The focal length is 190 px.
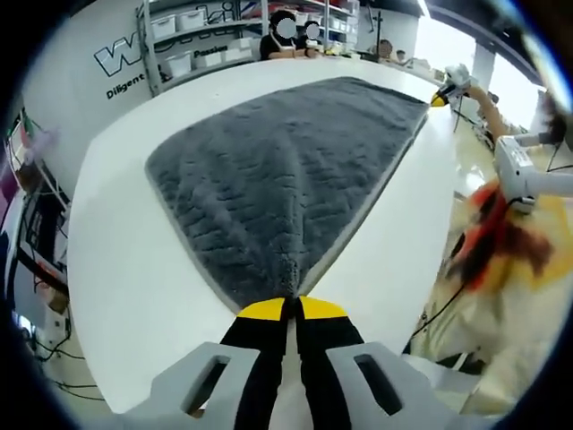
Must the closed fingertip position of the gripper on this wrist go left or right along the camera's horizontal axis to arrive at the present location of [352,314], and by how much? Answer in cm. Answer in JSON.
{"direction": "right", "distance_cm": 4.8}

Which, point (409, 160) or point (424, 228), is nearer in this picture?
point (424, 228)

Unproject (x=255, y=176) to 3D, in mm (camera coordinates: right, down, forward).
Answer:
(-36, -41, 195)

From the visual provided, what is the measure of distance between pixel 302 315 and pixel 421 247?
135 millimetres

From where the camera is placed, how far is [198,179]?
195mm

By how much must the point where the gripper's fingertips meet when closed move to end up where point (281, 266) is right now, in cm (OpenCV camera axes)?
(-0.3, -1.3, 1.1)

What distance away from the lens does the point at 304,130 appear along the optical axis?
0.257 metres

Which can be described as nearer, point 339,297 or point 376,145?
point 339,297

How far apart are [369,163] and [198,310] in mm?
235

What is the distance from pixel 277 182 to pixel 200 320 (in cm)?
14.4

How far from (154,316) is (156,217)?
0.362ft

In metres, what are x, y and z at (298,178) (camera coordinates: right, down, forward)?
(0.009, -0.037, 0.192)

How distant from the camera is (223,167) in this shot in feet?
0.677

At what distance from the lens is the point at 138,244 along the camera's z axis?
0.155 m

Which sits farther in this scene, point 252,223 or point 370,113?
point 370,113

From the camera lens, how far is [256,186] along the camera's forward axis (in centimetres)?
18.5

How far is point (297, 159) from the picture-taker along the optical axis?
21.1 cm

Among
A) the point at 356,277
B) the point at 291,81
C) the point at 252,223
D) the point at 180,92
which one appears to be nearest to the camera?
the point at 356,277

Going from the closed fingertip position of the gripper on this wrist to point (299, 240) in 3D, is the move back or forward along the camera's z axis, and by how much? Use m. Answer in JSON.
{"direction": "forward", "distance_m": 0.025}

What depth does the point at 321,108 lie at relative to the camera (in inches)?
12.27

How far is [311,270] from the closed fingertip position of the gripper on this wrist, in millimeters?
24

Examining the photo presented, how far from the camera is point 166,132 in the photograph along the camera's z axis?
312 millimetres

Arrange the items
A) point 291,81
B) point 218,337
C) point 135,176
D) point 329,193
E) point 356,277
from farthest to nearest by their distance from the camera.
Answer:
point 291,81
point 135,176
point 329,193
point 356,277
point 218,337

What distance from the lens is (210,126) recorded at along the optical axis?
27.8 centimetres

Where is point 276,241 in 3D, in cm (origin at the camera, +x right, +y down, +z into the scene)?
(-1.1, 2.1, 14.8)

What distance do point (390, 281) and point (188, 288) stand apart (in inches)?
6.45

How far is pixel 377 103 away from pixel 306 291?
1.415ft
